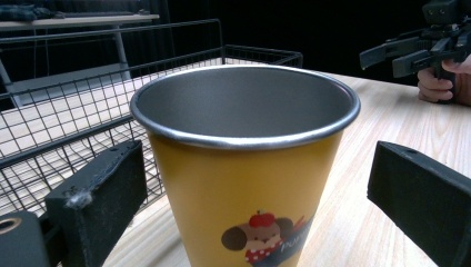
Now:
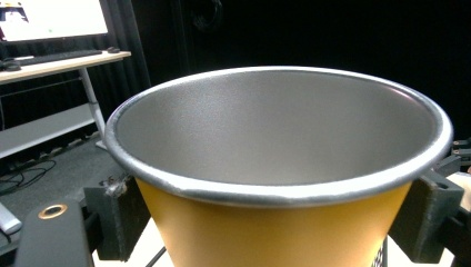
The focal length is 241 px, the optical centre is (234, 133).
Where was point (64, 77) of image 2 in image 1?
[101, 36]
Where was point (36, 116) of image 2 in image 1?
[74, 68]
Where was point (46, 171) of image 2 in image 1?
hidden
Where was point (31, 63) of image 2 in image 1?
[73, 16]
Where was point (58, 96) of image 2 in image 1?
[94, 52]
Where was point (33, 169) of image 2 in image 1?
hidden
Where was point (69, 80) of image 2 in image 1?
[104, 39]
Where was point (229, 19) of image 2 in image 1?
out of view
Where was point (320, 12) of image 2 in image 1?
out of view
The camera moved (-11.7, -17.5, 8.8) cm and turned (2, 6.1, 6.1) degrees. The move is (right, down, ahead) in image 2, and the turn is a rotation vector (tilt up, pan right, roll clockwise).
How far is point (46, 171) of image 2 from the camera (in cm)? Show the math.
In image 1: hidden, so can't triangulate
Depth: about 169.7 cm
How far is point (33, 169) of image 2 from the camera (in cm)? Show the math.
In image 1: hidden, so can't triangulate
Depth: about 172.8 cm
